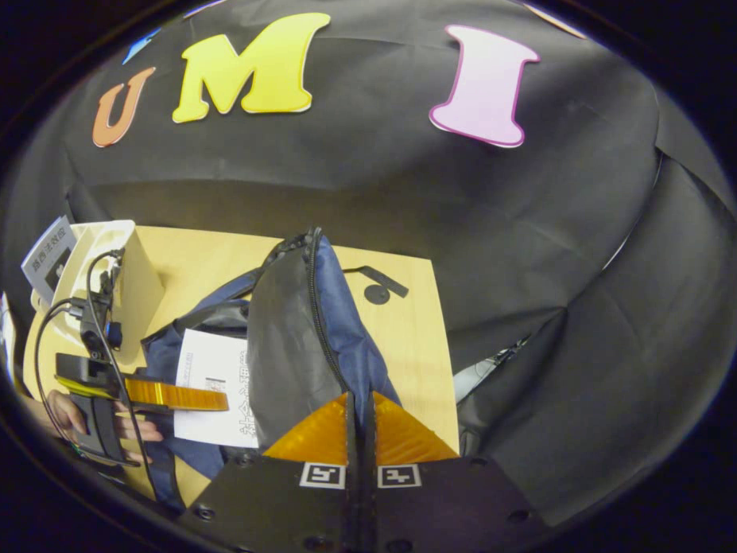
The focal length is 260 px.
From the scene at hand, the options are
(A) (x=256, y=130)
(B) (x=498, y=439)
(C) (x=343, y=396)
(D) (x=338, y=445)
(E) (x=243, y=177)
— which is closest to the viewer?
(D) (x=338, y=445)

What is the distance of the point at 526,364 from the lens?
0.736m

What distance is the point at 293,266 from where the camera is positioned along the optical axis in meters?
0.170

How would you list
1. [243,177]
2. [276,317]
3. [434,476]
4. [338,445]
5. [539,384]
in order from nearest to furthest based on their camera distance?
[434,476], [338,445], [276,317], [243,177], [539,384]

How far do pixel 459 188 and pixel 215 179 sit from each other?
1.704ft

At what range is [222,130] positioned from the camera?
16.01 inches

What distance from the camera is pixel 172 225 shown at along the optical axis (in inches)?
24.35

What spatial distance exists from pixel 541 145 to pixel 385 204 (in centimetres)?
34.9

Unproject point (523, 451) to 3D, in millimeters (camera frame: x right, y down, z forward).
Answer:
(524, 620, 553)

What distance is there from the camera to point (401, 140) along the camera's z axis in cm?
40.1

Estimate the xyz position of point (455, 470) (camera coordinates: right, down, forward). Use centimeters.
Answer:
(2.9, 6.8, 5.7)

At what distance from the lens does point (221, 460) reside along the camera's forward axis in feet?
0.746

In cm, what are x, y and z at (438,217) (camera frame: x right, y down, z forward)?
(14.9, -14.6, 53.7)

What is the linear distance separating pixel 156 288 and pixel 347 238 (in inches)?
18.12

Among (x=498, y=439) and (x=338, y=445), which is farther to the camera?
(x=498, y=439)

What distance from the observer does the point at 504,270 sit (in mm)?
591

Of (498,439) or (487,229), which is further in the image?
(498,439)

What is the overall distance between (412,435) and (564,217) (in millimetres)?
584

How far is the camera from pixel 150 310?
0.396 metres

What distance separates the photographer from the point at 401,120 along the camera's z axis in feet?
1.222

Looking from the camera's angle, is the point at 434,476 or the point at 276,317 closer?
the point at 434,476

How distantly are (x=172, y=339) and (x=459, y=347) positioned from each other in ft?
2.815

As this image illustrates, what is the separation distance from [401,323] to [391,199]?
281mm
